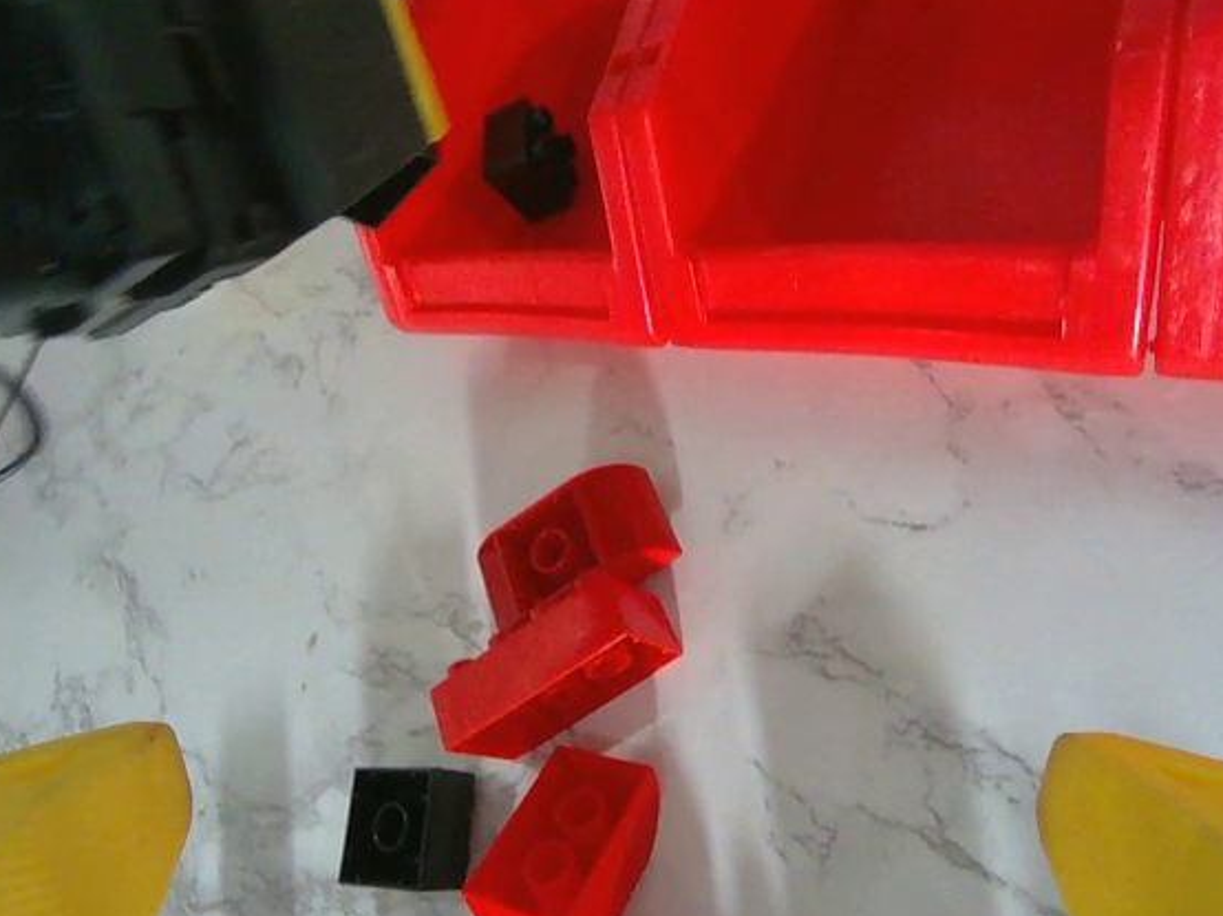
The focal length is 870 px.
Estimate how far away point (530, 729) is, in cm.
24.4
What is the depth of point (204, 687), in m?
0.346
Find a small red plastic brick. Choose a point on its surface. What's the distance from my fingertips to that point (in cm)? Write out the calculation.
Where the fingertips would meet: at (614, 775), depth ≈ 9.3 cm
Small red plastic brick: at (548, 895), depth ≈ 20.5 cm
Forward = object depth − fingertip depth = 20.5 − 9.3 = 11.2 cm
Right of the fingertips ≈ -1.5 cm
Down from the fingertips ≈ 7.2 cm
Straight-line distance = √(forward² + right² + down²) = √(11.2² + (-1.5)² + 7.2²) = 13.4 cm
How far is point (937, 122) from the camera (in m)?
0.261
